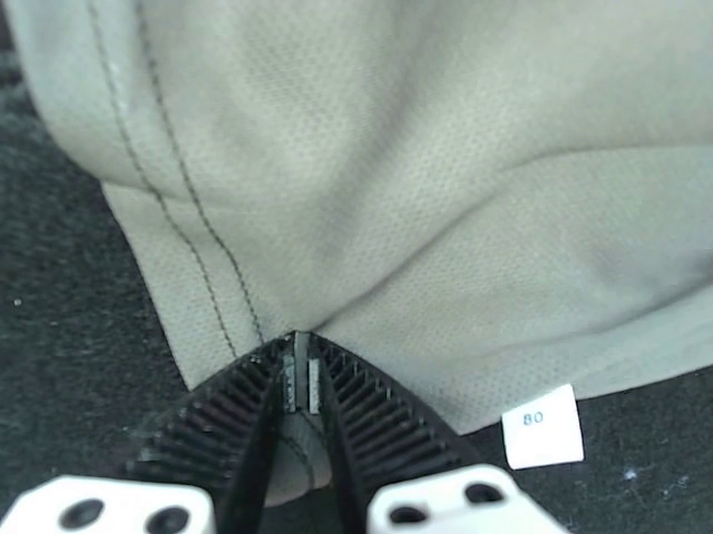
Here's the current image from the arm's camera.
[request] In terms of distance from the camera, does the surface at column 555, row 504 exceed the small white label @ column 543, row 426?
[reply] yes
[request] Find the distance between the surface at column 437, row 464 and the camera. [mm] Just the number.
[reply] 93
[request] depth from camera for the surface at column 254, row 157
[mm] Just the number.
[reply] 118
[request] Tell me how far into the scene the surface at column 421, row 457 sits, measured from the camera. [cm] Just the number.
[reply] 9.5
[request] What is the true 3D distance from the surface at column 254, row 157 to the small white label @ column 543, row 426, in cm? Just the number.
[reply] 10.8
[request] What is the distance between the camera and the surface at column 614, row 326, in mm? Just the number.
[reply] 153
